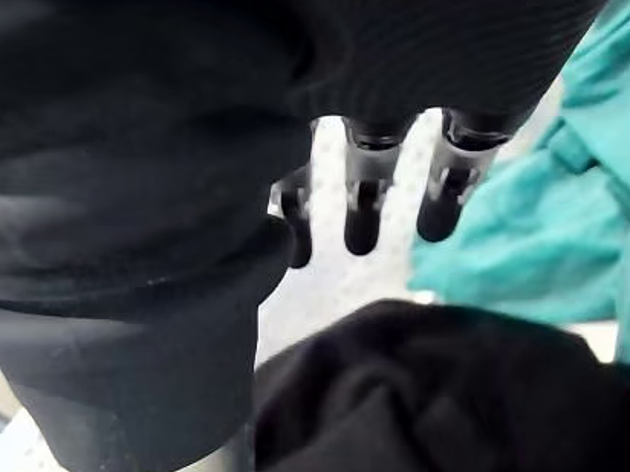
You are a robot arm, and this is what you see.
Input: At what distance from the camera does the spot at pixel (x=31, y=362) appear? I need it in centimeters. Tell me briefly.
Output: The distance between the lens and the spot at pixel (x=31, y=362) is 5.9 centimeters.
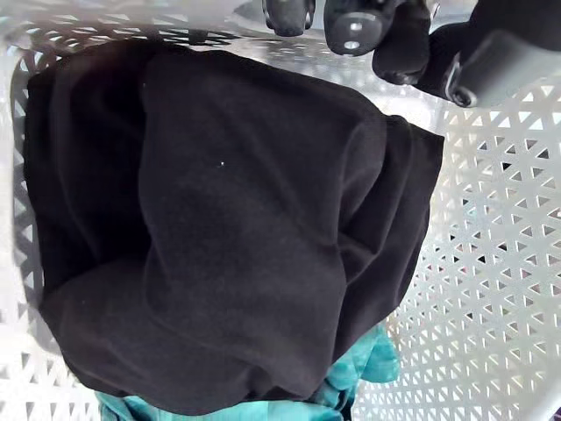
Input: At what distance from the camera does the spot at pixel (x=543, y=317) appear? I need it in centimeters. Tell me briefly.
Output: The distance between the lens and the spot at pixel (x=543, y=317) is 15.7 centimeters.
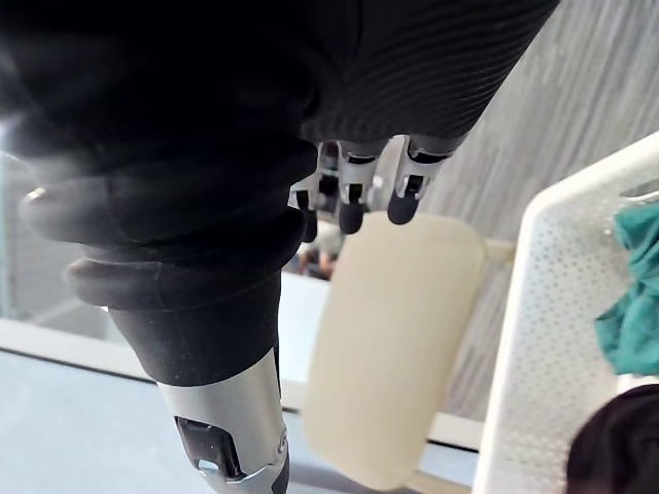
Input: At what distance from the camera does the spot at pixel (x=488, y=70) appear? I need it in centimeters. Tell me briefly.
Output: The distance between the lens and the spot at pixel (x=488, y=70) is 7.2 centimeters.
